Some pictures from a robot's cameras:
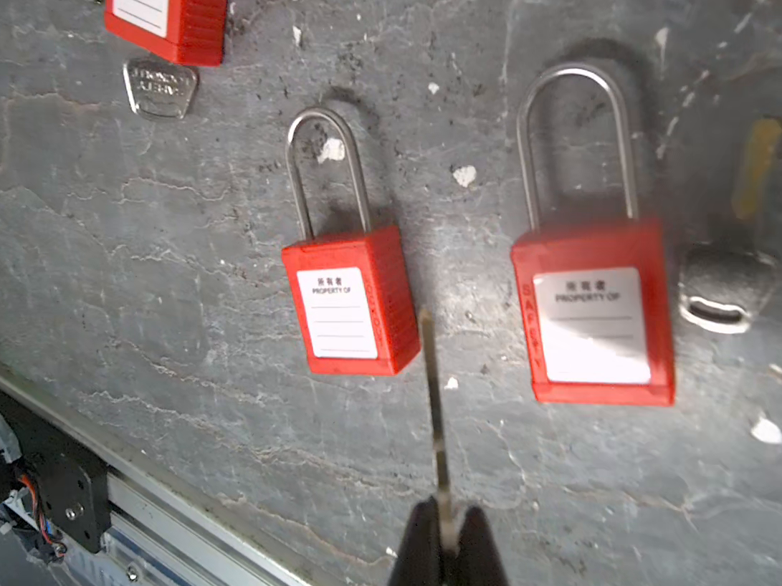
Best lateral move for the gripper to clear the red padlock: left.
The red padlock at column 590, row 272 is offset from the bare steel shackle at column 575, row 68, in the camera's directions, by 0 cm right, 5 cm down and 0 cm forward.
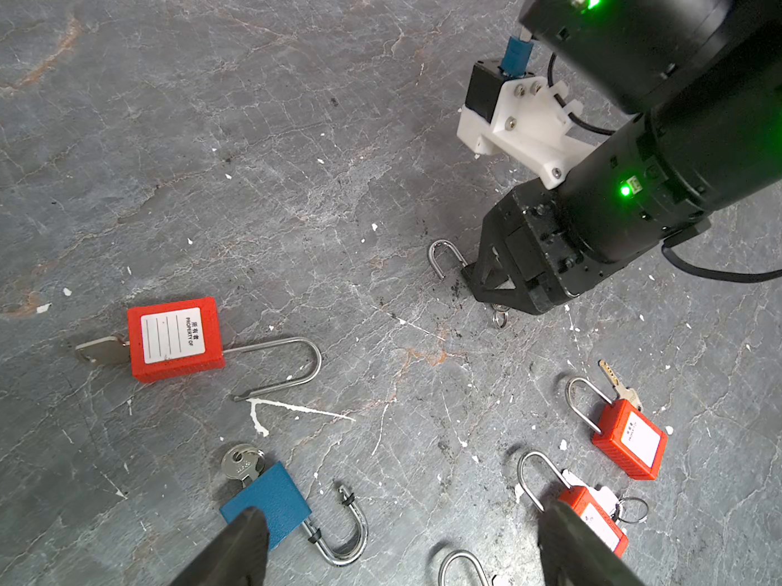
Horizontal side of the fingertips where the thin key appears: right
